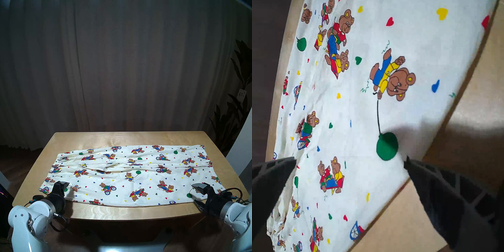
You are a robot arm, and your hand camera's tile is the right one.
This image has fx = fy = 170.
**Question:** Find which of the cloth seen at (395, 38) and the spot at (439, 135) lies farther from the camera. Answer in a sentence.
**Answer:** That's the cloth seen at (395, 38).

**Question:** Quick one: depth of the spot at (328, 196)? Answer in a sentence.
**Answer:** It's about 9.3 inches away.

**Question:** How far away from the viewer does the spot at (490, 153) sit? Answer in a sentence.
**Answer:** I'd say 4.0 inches.

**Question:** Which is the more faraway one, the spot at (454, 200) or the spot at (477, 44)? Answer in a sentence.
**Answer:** The more distant is the spot at (477, 44).

